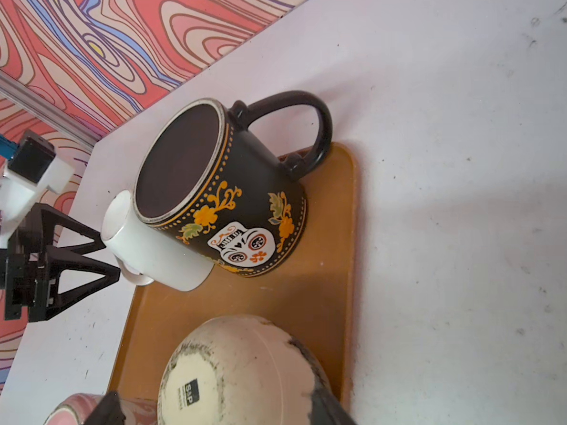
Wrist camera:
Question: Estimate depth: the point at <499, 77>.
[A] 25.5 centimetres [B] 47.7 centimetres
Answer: A

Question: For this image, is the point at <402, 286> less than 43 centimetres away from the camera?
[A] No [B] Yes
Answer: B

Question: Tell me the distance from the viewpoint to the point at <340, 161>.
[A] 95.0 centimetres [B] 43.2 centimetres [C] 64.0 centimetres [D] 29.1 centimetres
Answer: D

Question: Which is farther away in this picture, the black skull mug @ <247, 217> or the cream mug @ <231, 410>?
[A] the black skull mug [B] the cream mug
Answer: A

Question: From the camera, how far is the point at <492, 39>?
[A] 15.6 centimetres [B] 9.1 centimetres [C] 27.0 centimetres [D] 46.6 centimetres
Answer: C

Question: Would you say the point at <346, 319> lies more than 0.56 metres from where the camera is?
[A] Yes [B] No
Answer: B

